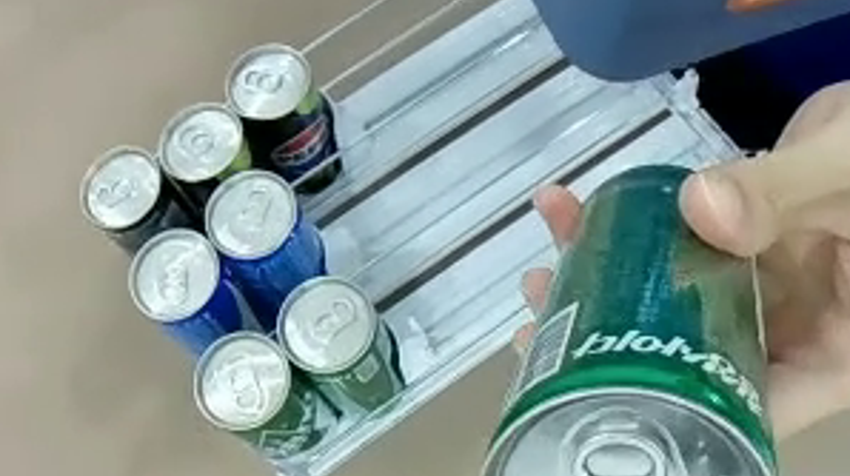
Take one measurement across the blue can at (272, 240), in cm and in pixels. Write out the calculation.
True span ~ 5.0 cm
Opposite edges: (229, 267), (307, 220)
Span in the image = sqrt((307 - 229)**2 + (267 - 220)**2) = 91 px
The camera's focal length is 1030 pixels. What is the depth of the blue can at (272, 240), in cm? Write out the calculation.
Depth = focal length * true span / span in the image = 1030 * 5.0 / 91 = 56.6 cm
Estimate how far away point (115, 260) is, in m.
0.687
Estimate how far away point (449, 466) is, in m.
0.645
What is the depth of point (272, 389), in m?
0.515
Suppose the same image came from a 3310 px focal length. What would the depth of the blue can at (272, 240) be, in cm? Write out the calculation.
Depth = focal length * true span / span in the image = 3310 * 5.0 / 91 = 181.9 cm
